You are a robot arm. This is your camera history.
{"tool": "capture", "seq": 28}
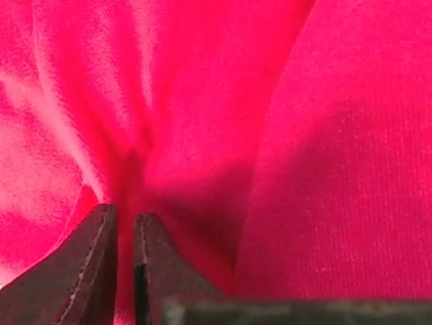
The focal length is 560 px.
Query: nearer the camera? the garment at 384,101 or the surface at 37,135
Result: the garment at 384,101
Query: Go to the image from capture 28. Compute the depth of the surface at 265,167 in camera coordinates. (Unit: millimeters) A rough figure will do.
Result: approx. 109 millimeters
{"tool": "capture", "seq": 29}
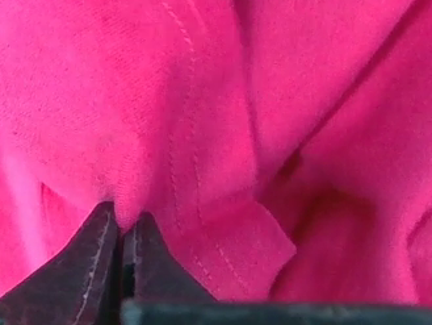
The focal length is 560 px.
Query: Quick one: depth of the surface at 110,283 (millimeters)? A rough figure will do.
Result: approx. 98 millimeters
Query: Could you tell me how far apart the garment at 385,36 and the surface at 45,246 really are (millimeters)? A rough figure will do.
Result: approx. 120 millimeters
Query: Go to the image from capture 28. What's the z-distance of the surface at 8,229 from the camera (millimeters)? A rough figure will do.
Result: approx. 170 millimeters
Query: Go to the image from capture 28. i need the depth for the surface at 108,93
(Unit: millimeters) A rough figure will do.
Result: approx. 140 millimeters
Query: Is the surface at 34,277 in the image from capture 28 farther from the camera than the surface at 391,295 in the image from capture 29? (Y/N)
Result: N
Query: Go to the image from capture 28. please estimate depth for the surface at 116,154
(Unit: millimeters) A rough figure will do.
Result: approx. 145 millimeters
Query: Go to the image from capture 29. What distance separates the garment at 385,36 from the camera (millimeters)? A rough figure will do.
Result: approx. 143 millimeters
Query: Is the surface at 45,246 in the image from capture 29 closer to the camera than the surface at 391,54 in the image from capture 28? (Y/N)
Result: N
